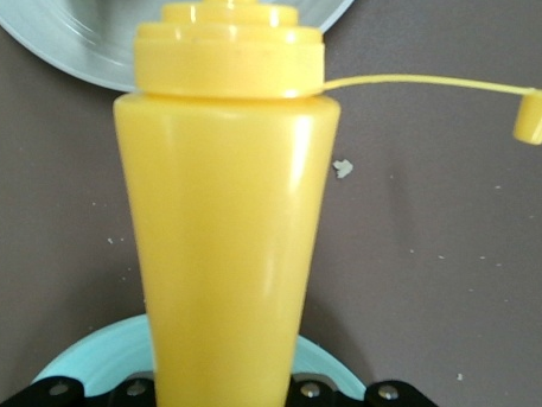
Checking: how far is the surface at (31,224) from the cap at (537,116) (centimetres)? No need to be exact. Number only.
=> 25
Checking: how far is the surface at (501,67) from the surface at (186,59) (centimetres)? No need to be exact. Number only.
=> 20
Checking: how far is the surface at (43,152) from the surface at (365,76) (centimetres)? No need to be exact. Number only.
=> 16
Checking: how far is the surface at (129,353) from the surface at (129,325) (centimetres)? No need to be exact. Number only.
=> 2
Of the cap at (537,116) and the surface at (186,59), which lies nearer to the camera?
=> surface at (186,59)
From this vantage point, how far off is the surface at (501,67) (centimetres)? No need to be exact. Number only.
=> 22
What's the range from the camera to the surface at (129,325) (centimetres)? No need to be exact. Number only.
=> 22
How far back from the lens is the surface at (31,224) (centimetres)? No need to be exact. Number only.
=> 23
